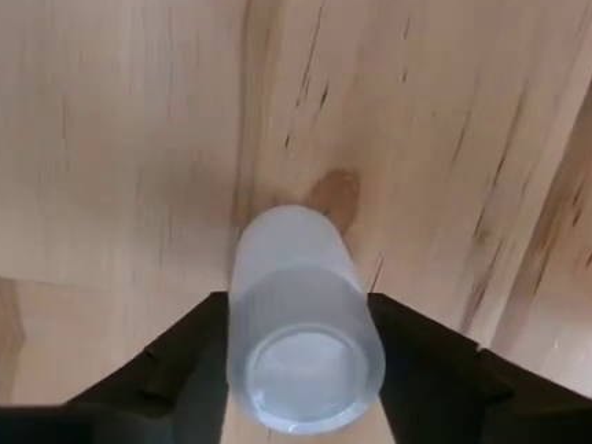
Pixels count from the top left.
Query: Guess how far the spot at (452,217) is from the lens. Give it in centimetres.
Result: ~14 cm
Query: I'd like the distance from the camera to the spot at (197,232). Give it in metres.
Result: ~0.14 m
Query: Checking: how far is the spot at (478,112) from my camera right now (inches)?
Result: ~5 in
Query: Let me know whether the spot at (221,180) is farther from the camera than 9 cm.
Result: Yes
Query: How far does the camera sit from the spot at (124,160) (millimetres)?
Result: ~132 mm
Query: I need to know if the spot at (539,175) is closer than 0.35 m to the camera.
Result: Yes
